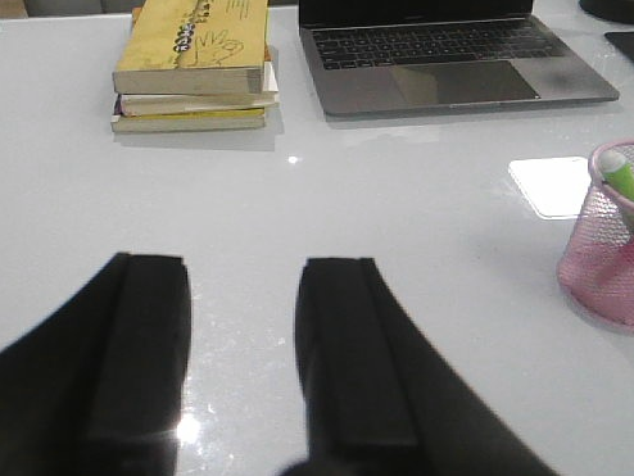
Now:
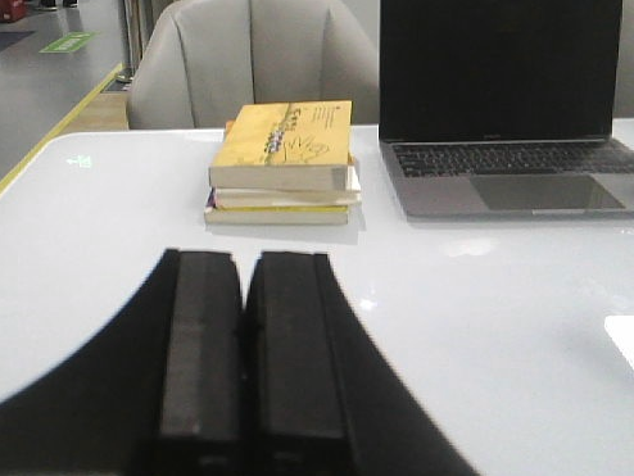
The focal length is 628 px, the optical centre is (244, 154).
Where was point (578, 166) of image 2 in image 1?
[497, 50]
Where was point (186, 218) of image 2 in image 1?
[92, 127]
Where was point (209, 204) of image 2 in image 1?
[116, 112]
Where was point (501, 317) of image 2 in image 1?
[415, 225]
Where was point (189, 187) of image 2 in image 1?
[94, 90]
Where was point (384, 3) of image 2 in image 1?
out of view
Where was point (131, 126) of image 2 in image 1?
[28, 10]
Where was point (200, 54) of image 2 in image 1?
out of view
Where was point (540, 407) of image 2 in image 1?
[449, 321]
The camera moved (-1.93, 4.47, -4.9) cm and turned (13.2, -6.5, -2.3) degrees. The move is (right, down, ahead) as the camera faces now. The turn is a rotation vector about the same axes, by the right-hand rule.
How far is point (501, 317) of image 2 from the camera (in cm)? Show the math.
In image 1: (415, 225)
Lens distortion: small
With the camera's turn undone = (415, 225) rotated by (-13.2, 6.5, 2.3) degrees = (501, 394)
Parallax in y = 394 - 317 = 77 px
Pixels from centre = 394 - 154 = 240 px
Depth = (focal length × move down - pixels from centre × move ahead) / parallax = (628 × 4.47 - 240 × (-4.9)) / 77 = (2807.16 - (-1176)) / 77 = 3983.16 / 77 = 51.7 cm
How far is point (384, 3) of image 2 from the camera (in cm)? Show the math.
In image 1: out of view, so can't triangulate
Estimated depth ≈ 80.6 cm
